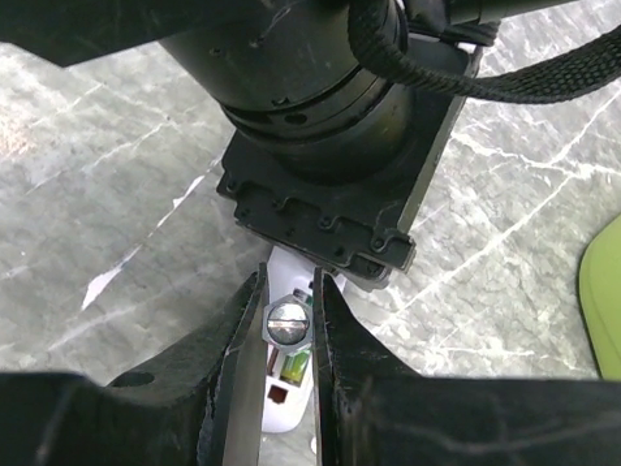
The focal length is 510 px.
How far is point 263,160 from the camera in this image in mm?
190

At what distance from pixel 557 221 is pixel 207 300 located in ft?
0.94

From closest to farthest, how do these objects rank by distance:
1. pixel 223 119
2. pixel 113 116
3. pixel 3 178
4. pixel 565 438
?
pixel 565 438 → pixel 3 178 → pixel 113 116 → pixel 223 119

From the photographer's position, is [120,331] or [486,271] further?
[486,271]

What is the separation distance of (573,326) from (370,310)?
0.625 ft

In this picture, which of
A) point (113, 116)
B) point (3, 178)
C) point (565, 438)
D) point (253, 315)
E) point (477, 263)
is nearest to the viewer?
point (565, 438)

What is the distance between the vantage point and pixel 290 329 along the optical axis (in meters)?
0.13

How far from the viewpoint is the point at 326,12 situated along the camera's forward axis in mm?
101

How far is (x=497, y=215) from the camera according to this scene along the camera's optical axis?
0.37 meters

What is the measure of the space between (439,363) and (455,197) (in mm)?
112

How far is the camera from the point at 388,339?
0.31 m

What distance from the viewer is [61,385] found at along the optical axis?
35 mm

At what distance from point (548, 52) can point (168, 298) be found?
1.219 feet

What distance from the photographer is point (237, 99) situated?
123 mm

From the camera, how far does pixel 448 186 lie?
35.0cm

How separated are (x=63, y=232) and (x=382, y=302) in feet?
0.59

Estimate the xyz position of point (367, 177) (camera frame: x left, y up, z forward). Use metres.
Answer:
(-0.019, 0.019, 0.174)

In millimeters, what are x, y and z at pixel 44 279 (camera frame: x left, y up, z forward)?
(117, -20, 225)

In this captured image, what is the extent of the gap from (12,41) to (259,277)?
3.35 inches

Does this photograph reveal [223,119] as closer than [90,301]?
No

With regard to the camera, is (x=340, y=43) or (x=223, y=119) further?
(x=223, y=119)

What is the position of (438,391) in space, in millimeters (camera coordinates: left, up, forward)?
(-9, -11, 34)

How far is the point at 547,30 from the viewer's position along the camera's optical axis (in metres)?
0.43
